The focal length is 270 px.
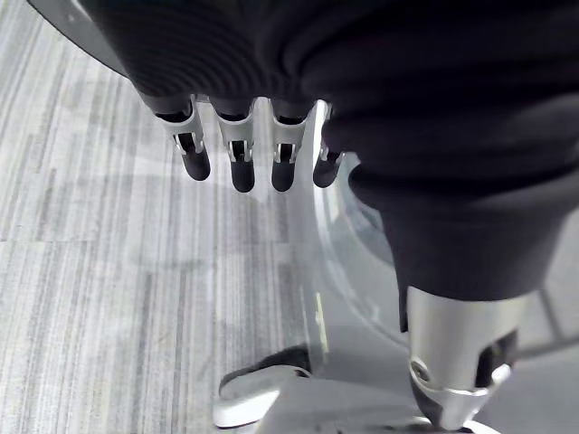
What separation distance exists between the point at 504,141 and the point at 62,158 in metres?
0.825

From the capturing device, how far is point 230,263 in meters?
0.586

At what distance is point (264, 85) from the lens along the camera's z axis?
7.2cm

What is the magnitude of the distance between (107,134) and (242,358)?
60.8cm

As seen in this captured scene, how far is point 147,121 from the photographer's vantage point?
0.685 metres

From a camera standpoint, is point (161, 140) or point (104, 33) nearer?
point (104, 33)

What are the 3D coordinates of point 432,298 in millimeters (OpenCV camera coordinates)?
(32, 16, 63)

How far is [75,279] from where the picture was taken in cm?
54.0

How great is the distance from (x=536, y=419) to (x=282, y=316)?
0.430 meters

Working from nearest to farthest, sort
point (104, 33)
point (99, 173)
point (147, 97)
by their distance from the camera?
1. point (104, 33)
2. point (147, 97)
3. point (99, 173)

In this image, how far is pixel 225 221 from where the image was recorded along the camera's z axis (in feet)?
2.031

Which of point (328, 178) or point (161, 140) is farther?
point (161, 140)

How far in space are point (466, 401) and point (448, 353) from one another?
0.92 inches

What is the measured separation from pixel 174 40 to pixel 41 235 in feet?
2.315

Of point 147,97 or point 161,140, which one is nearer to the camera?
point 147,97

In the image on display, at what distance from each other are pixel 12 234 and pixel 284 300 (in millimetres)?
572

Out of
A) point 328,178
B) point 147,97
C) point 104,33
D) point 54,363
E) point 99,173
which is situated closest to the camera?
point 104,33

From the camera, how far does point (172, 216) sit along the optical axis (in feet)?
1.994

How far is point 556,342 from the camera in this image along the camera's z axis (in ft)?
0.603

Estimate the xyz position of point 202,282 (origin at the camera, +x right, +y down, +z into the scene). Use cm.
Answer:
(-19.3, 11.4, 56.5)

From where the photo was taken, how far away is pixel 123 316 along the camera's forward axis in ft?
1.727

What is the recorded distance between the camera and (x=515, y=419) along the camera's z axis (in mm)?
184

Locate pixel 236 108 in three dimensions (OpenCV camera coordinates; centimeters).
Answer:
(-2.3, -4.8, 10.8)
